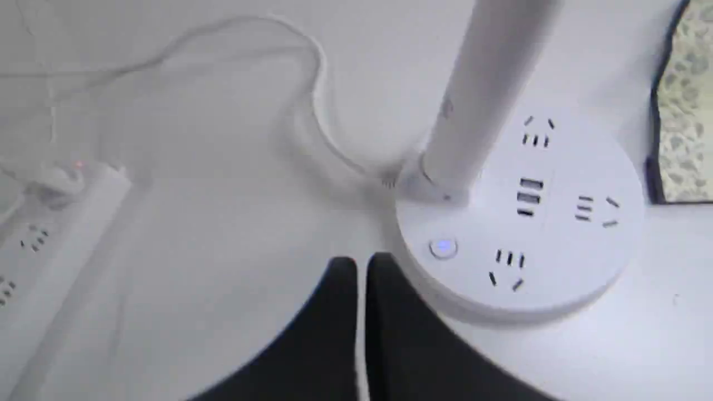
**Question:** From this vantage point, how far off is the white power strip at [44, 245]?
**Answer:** ~37.8 cm.

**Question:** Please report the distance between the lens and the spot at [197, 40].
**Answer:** ~50.2 cm.

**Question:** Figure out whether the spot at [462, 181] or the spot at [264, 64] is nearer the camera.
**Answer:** The spot at [462, 181].

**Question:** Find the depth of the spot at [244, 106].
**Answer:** ~44.4 cm.

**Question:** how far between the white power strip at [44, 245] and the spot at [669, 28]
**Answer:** ~49.0 cm.

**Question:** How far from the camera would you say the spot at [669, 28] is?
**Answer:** ~37.1 cm.

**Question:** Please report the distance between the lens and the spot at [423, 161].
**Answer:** ~29.5 cm.

